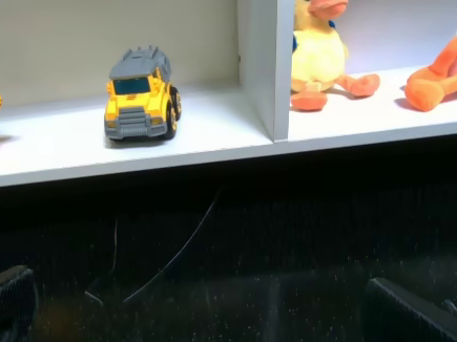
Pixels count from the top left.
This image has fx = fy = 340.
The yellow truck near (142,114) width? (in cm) 7.2 centimetres.
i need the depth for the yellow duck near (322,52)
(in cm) 33.1 centimetres.
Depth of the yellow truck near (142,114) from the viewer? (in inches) 11.9 inches.
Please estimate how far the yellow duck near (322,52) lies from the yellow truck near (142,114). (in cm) 18.7 centimetres.
